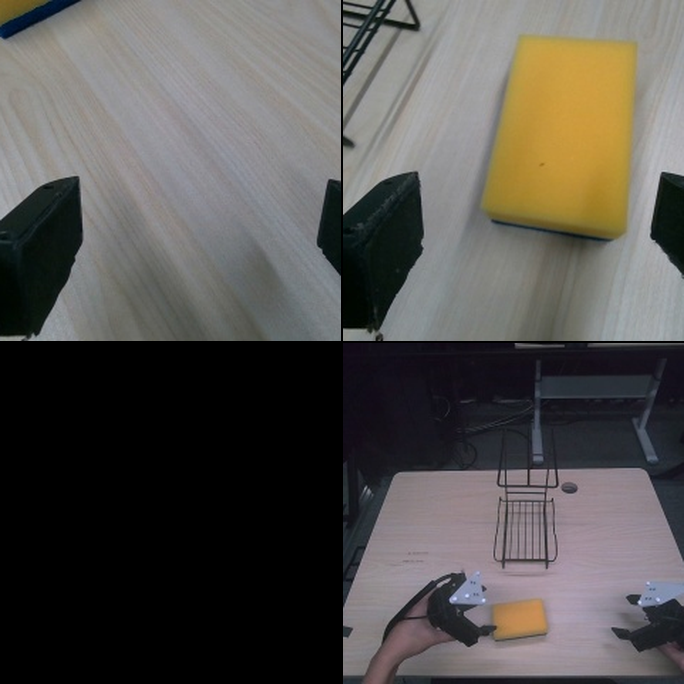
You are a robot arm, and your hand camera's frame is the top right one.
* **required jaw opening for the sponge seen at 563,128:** 2.7 inches
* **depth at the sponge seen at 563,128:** 6.2 inches
